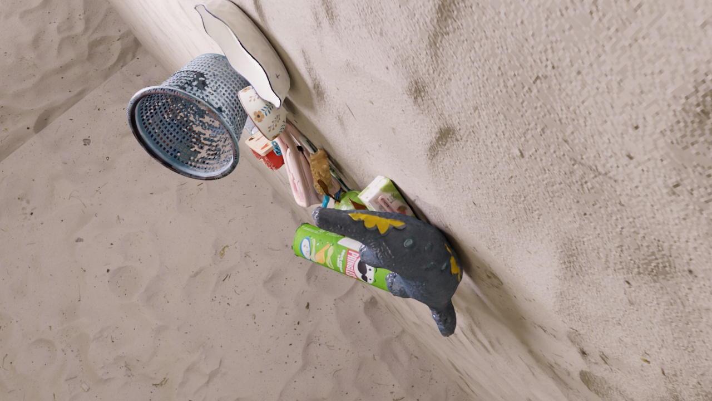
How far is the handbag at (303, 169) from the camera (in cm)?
119.2
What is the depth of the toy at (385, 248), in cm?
79.5
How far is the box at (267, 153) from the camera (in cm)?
134.4
